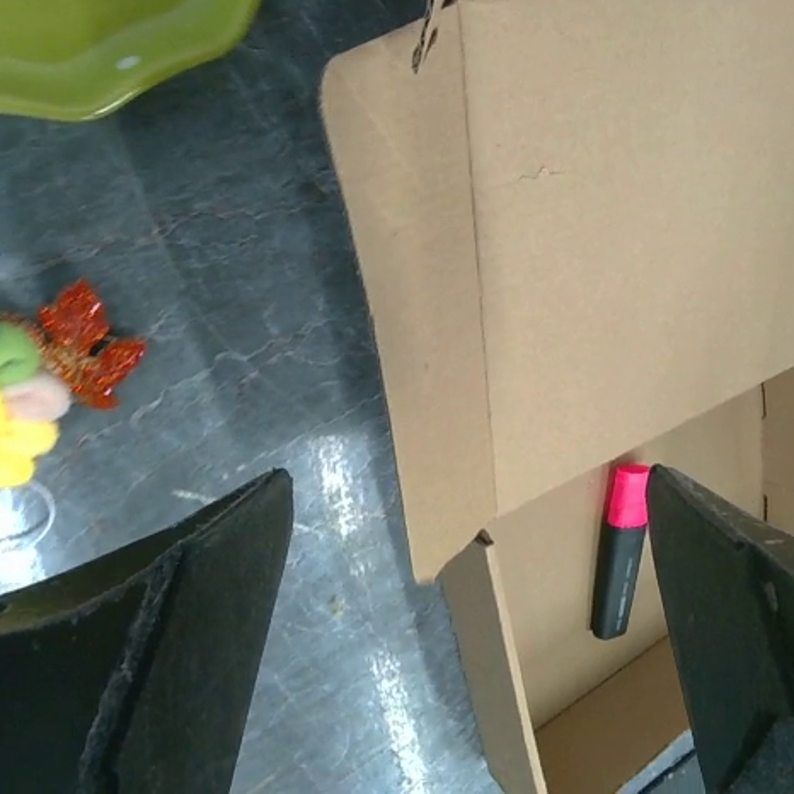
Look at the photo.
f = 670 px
1. Checking alignment with the pink marker at (626, 513): does the arm go left or right?
right
2. Can you tell which is nearer the fingertips, the box at (632, 193) or the green dotted plate at (62, 48)?
the box
3. Estimate how much forward motion is left before the fingertips come level with the pink marker at (626, 513). Spell it out.
ten centimetres
